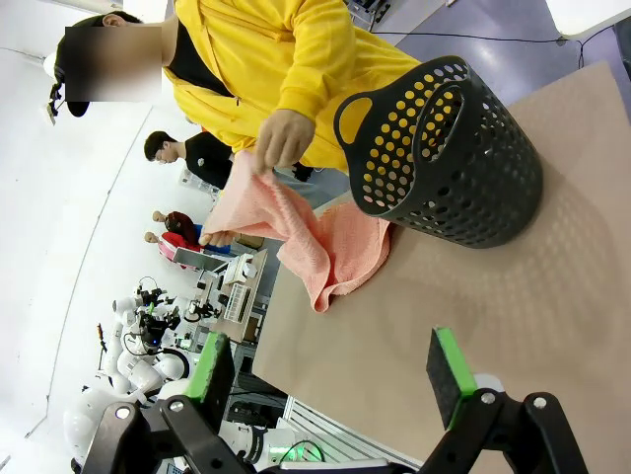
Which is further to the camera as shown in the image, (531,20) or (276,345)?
(531,20)

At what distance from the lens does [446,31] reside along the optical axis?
8.296 feet

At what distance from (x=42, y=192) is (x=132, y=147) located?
1271 mm

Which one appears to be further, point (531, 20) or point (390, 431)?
point (531, 20)

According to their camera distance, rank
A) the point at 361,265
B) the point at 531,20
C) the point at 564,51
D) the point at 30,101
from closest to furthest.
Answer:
the point at 361,265
the point at 564,51
the point at 531,20
the point at 30,101

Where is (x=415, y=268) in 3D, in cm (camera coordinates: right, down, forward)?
(18.2, 4.3, 64.2)

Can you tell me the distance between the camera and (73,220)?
3.51 metres

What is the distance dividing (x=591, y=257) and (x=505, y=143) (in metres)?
0.17

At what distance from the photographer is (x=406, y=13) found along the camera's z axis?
331.5cm

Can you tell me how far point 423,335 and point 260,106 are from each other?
1.921 ft

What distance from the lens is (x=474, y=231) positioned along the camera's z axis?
435mm

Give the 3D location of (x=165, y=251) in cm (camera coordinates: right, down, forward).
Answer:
(-169.8, 7.5, 376.3)

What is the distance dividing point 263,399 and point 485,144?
2119 mm

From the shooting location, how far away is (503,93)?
68.88 inches

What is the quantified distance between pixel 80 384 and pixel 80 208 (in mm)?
2068

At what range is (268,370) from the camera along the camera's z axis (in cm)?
108.5

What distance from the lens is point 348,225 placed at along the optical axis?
95.0 centimetres

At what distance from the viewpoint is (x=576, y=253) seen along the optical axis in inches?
14.15

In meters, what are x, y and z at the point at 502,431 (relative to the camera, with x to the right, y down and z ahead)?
(0.056, 0.056, 0.088)

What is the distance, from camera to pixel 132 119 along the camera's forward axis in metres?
3.90

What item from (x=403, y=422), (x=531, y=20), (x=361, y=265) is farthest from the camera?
(x=531, y=20)

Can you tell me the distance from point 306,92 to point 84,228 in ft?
13.24

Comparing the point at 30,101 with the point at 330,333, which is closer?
the point at 330,333
